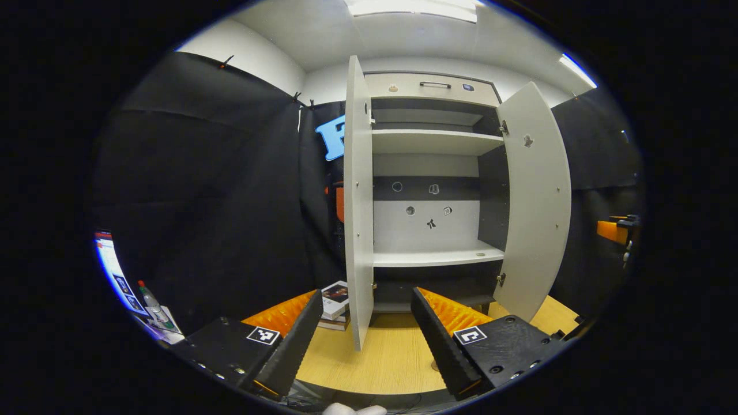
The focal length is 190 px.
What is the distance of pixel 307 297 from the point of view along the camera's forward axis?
0.428 ft

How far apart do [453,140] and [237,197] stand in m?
0.878

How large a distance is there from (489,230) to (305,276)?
1.079m

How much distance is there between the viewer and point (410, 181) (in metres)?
0.759

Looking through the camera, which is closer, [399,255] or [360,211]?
[360,211]

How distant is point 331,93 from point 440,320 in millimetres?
1852

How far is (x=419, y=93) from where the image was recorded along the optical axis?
0.465 metres

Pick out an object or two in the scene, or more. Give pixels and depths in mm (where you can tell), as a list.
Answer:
- grey cabinet (429, 172): 748 mm
- small bottle (149, 297)

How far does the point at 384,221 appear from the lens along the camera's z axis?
78.9cm

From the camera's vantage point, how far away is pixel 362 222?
352mm

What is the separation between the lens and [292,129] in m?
0.933

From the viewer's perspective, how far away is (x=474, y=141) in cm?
51.4

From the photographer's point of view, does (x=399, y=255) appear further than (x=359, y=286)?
Yes

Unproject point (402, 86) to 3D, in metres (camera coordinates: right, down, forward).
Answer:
(0.096, -0.456, 0.466)

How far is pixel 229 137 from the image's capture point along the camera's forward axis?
0.553 m

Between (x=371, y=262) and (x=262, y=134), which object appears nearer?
(x=371, y=262)

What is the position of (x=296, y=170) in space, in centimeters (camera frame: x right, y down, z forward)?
(-44.8, -27.0, 100.1)

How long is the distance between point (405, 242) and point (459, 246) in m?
0.237
